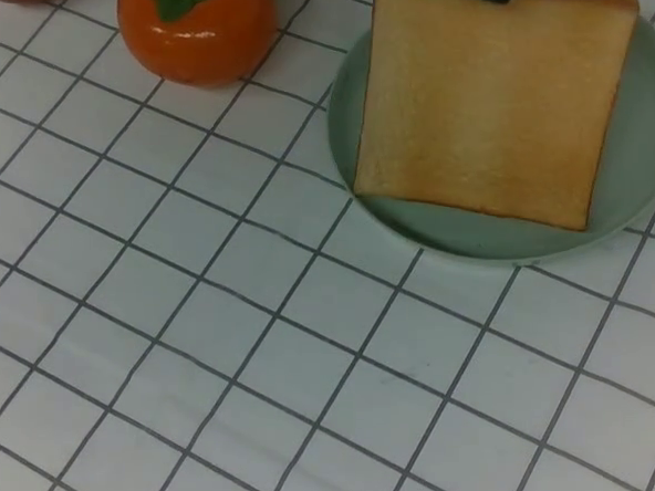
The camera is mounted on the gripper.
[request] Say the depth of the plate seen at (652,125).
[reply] It's about 51.7 cm away.
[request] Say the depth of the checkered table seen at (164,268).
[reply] It's about 53.0 cm away.
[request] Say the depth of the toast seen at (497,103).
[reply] It's about 49.0 cm away.
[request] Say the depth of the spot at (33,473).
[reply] It's about 48.4 cm away.
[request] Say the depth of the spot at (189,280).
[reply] It's about 52.4 cm away.
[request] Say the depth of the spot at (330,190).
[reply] It's about 53.8 cm away.
